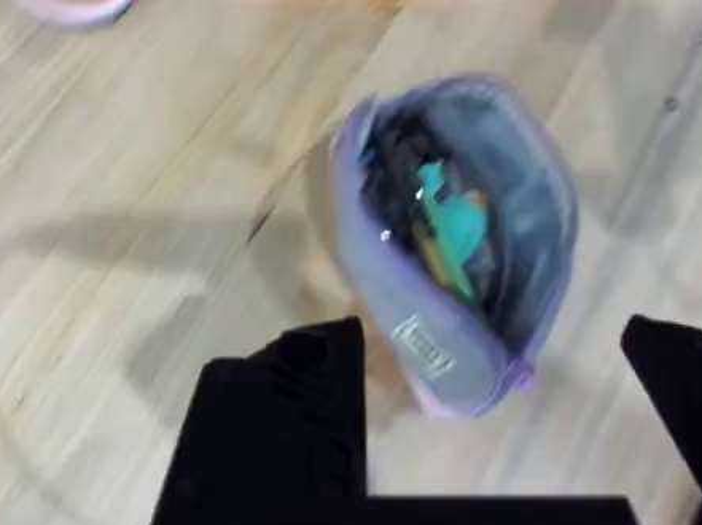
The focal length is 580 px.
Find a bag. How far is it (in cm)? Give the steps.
Pixel: (495, 191)
Edges: (386, 99), (537, 360)
Size in pixels = √((537 − 386)² + (360 − 99)²) = 302 px
Real size ≈ 18.5 cm
Distance from the camera = focal length × real size / size in pixels = 580 × 18.5 / 302 = 35.5 cm
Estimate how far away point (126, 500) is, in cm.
34.8
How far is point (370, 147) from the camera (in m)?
0.373
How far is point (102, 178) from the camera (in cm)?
35.4
